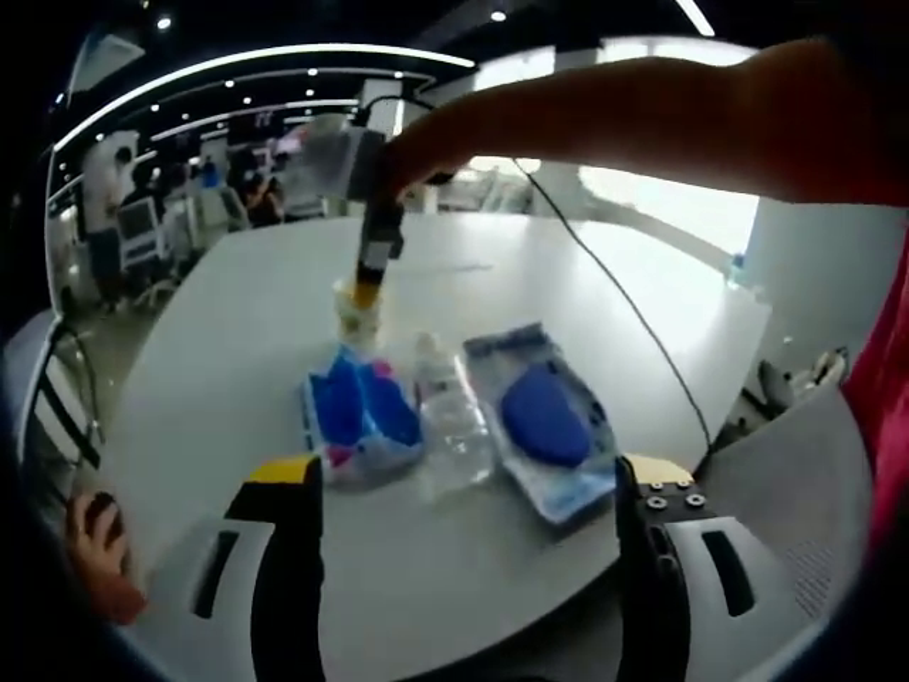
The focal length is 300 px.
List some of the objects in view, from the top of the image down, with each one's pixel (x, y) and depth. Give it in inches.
grey chair: [469, 189], 116.7 in
grey chair: [239, 220], 66.8 in
blue tissue pack: [364, 421], 8.8 in
clear plastic bottle: [459, 439], 9.3 in
blue tissue pack: [561, 449], 9.9 in

